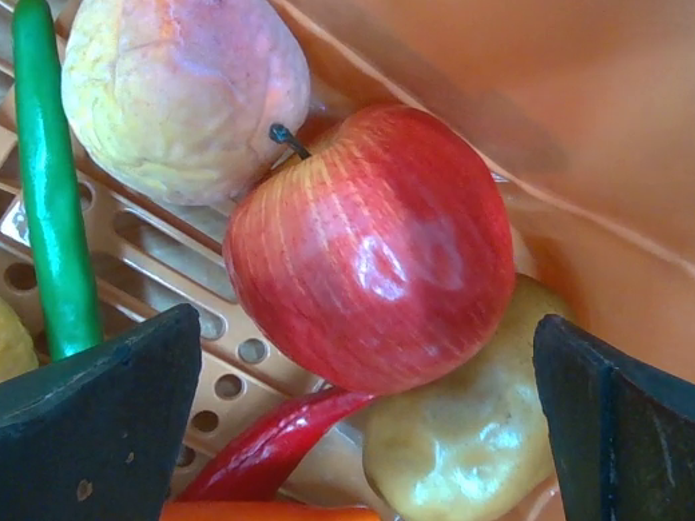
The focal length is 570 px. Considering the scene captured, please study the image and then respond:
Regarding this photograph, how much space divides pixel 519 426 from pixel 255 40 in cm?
13.0

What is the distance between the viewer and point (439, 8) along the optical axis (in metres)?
0.110

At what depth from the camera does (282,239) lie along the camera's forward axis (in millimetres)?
133

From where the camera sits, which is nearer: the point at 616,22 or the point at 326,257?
the point at 616,22

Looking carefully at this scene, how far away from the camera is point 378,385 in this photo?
151mm

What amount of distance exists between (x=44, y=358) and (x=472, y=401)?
5.39 inches

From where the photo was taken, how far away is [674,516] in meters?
0.071

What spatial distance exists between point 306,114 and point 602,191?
3.17 inches

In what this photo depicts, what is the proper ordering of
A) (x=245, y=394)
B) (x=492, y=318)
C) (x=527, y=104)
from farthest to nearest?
(x=245, y=394) > (x=492, y=318) > (x=527, y=104)

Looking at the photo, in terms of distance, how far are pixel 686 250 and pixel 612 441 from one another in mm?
65

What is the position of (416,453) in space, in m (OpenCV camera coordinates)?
(0.021, 0.059, 0.175)

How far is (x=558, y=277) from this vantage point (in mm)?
193

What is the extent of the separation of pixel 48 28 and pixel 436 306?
12.3 centimetres

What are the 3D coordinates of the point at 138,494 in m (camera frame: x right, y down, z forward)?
(-0.041, 0.046, 0.116)

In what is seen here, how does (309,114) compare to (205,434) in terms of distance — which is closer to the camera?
(309,114)

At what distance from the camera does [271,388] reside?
21.3 cm

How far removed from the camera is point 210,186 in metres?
0.150

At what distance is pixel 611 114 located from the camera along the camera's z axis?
4.17 inches

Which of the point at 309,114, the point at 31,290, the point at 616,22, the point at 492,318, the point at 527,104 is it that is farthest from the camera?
the point at 31,290

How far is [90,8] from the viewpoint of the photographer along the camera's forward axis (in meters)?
0.136

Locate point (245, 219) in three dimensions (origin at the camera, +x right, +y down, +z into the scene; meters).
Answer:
(-0.025, -0.010, 0.144)

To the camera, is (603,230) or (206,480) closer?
(603,230)

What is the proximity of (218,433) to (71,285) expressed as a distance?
7.9 cm
